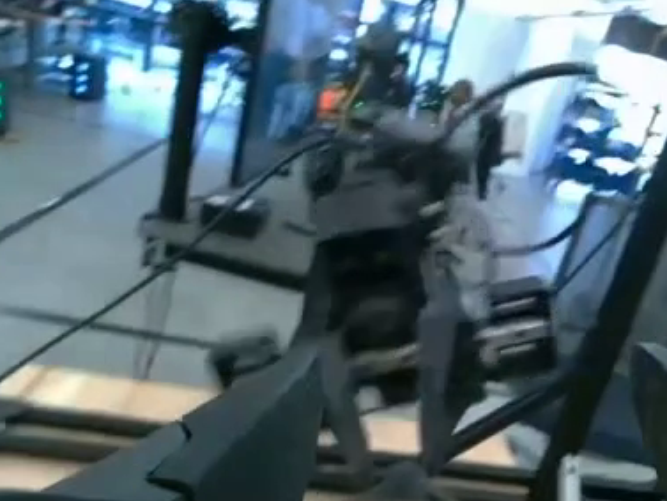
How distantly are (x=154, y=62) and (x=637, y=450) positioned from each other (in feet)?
16.640

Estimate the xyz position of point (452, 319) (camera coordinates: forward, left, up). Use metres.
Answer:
(0.277, -0.059, -0.034)

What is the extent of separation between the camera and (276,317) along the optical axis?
3.033 meters

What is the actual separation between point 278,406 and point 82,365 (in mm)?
2464

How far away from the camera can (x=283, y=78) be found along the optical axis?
1063 millimetres

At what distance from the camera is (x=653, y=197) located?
23.97 inches

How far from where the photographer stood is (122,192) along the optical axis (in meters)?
4.183

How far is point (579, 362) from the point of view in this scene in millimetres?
683

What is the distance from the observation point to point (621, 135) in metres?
4.660

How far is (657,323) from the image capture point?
72.08 inches

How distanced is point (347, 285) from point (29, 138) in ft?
16.923

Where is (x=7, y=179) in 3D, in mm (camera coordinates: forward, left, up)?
(3926, 2010, 439)

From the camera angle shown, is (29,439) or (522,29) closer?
(29,439)

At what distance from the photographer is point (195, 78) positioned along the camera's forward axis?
3.413 ft

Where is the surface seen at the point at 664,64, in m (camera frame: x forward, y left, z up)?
(4.427, -2.742, 1.552)

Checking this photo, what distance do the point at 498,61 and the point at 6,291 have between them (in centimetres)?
411.3

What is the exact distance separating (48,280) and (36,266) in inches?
5.56

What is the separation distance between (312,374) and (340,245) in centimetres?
19.8

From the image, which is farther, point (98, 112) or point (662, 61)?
point (98, 112)

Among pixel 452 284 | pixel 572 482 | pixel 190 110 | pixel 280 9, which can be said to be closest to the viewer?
pixel 452 284

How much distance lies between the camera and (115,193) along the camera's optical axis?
4.120 metres

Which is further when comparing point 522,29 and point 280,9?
point 522,29

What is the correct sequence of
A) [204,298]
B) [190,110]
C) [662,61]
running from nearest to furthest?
1. [190,110]
2. [204,298]
3. [662,61]
